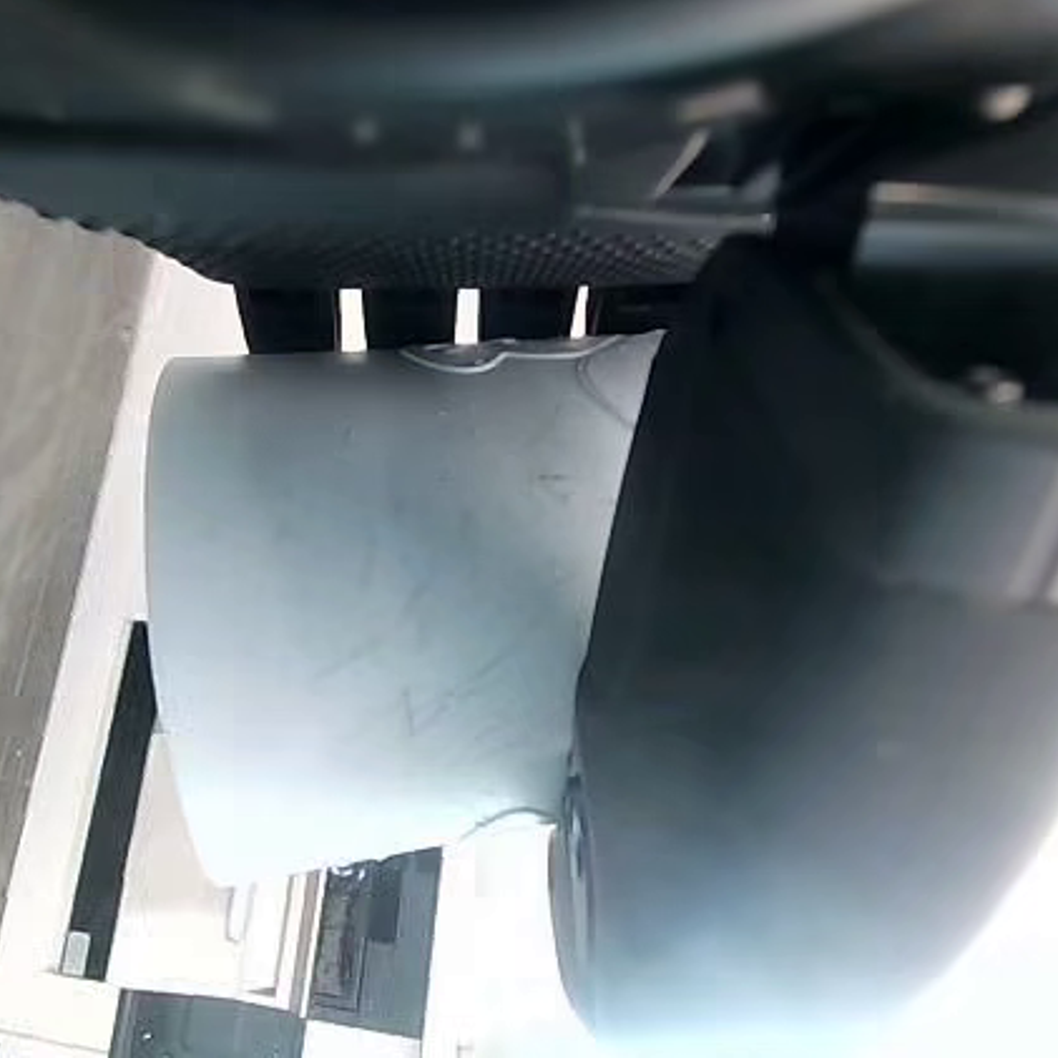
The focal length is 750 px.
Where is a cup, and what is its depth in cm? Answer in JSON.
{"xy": [373, 606], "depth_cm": 8.3}
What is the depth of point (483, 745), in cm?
8.2
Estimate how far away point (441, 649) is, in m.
0.082
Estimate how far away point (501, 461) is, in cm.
8.7
